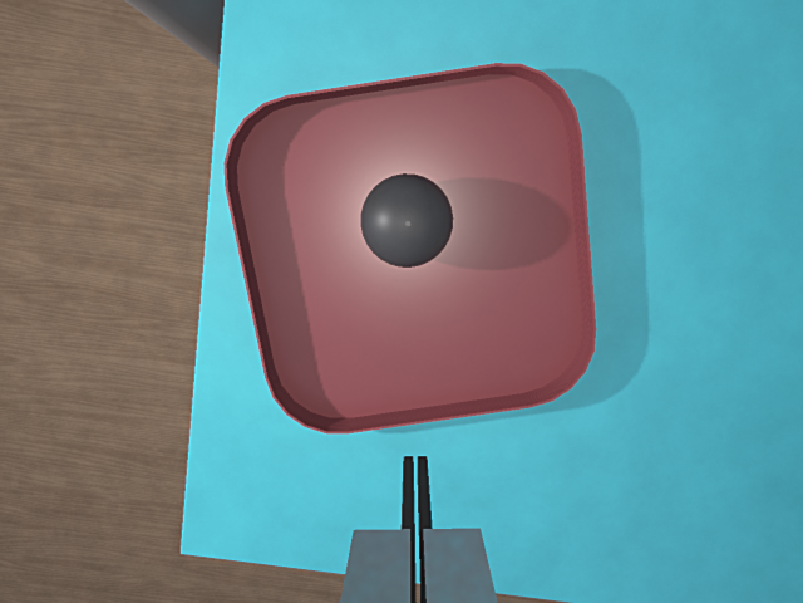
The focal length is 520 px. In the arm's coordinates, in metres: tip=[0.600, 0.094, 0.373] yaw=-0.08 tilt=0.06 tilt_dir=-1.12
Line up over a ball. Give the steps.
Ball: pixel (407, 220)
Spot straight below the gripper: (402, 302)
Gap right in the picture ≈ 0.004 m
Gap up in the picture ≈ 0.073 m
Picture right, in the arm's axes = (cos(yaw), sin(yaw)) = (cos(-0.08), sin(-0.08)) = (0.997, -0.080)
Picture up, in the arm's axes = (-sin(yaw), cos(yaw)) = (0.080, 0.997)
Move = gap right × picture right + gap up × picture up = 0.004 × (0.997, -0.080) + 0.073 × (0.080, 0.997) = (0.010, 0.072) m
Goal = tip + move = (0.600, 0.094) + (0.010, 0.072) = (0.610, 0.166) m
Length of the move = √(0.010² + 0.072²) = 0.073 m
Lined up before moving (within 0.02 m)? 0.073 ≥ 0.02, so no
